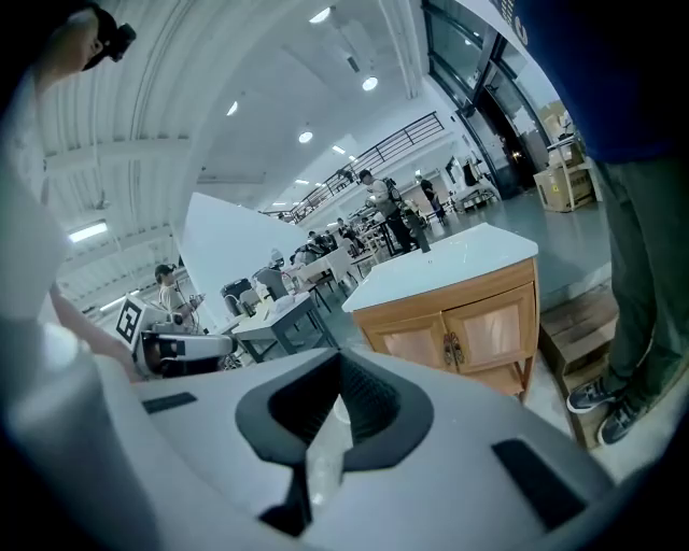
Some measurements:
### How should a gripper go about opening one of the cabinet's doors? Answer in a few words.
Grip its handle and pull gently.

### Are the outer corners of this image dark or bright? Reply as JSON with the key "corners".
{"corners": "dark"}

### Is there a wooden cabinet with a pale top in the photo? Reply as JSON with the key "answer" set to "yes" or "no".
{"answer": "yes"}

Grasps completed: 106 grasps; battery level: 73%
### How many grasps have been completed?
106 grasps have been completed.

### From the camera's point of view, which is nearer: point x=408, y=139 or point x=445, y=304?
point x=445, y=304

